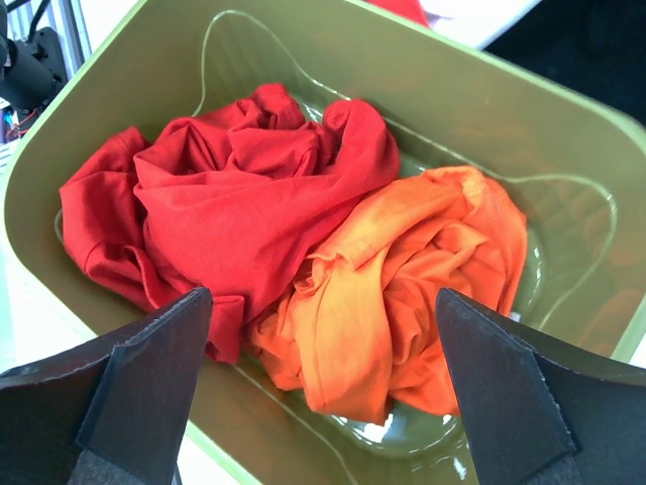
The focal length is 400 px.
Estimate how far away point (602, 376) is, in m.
0.068
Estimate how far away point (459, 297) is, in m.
0.128
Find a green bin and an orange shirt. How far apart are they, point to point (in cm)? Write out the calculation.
Green bin: at (568, 156), depth ≈ 25.2 cm
Orange shirt: at (350, 337), depth ≈ 24.7 cm
Gap in the image plane ≈ 18.2 cm
Depth gap = 25.2 − 24.7 = 0.5 cm
Distance = √(gap in the image plane² + depth gap²) = √(18.2² + 0.5²) = 18.2 cm
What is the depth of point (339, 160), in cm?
33.3
